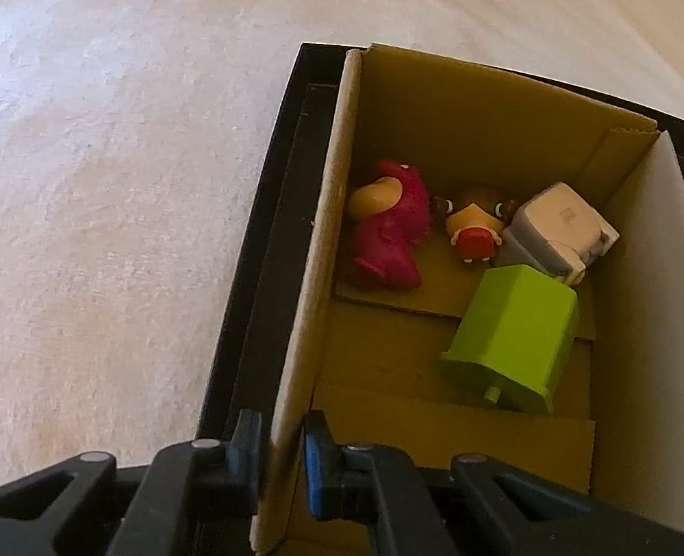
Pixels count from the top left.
**Question:** what's the real distance the spot at pixel x=585, y=506 to the white adapter near x=559, y=226
(A) 10 cm (B) 6 cm (C) 28 cm (D) 17 cm
**Answer:** (D) 17 cm

**Question:** what's the real distance the open cardboard box near x=497, y=117 to the green block near x=517, y=343
(A) 5 cm (B) 1 cm (C) 10 cm (D) 2 cm
**Answer:** (C) 10 cm

**Question:** what's the real distance the spot at pixel x=506, y=357 to the pink toy near x=391, y=226
(A) 3 cm (B) 2 cm (C) 5 cm (D) 8 cm
**Answer:** (D) 8 cm

**Question:** what's the real distance the white fleece blanket near x=18, y=151 to the spot at pixel x=301, y=248
(A) 22 cm (B) 13 cm
**Answer:** (A) 22 cm

**Question:** what's the real distance the spot at pixel x=534, y=537 to the spot at pixel x=91, y=320
(A) 13 cm (B) 24 cm
**Answer:** (B) 24 cm

